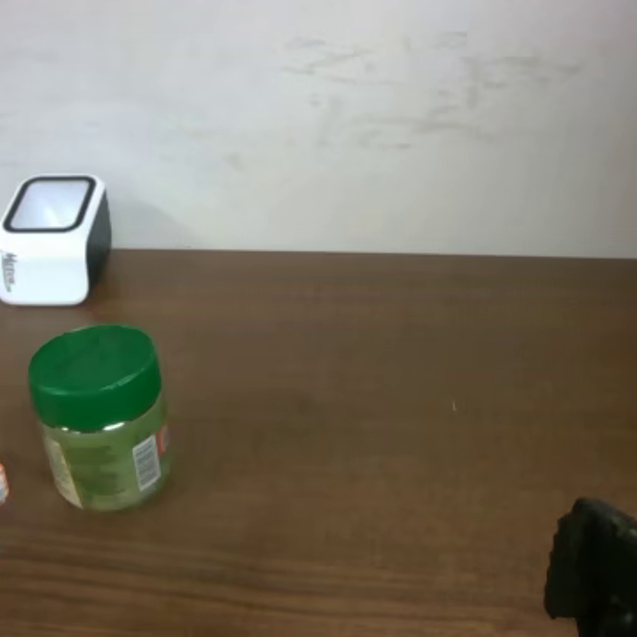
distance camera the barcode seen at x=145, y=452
30.4 centimetres
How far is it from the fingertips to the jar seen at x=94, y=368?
21.3 centimetres
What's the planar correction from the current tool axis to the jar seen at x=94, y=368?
left 8.7 centimetres, then down 7.3 centimetres
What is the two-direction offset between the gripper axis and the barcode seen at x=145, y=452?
left 6.3 centimetres, then down 12.0 centimetres
